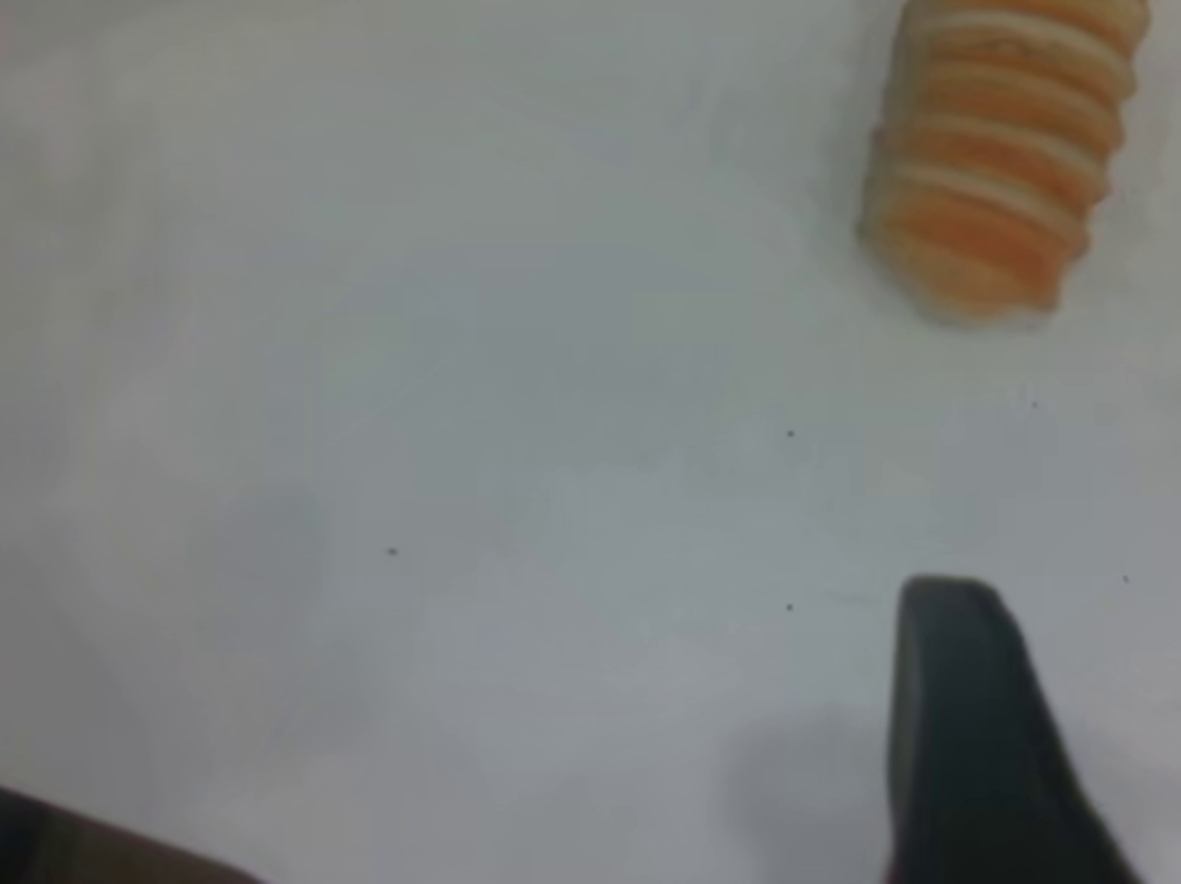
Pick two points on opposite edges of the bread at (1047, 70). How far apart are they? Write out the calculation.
Real size ≈ 6.5 cm
Edges: (895, 36), (1134, 90)
Size in pixels = sqrt((1134 - 895)^2 + (90 - 36)^2) = 245 px
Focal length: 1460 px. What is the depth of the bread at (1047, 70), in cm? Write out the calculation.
Distance from the camera = focal length * real size / size in pixels = 1460 * 6.5 / 245 = 38.7 cm
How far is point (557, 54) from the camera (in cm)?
43.2
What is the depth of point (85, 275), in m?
0.419
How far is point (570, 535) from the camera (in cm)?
39.3
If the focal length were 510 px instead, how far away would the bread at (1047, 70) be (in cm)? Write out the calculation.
Distance from the camera = focal length * real size / size in pixels = 510 * 6.5 / 245 = 13.5 cm
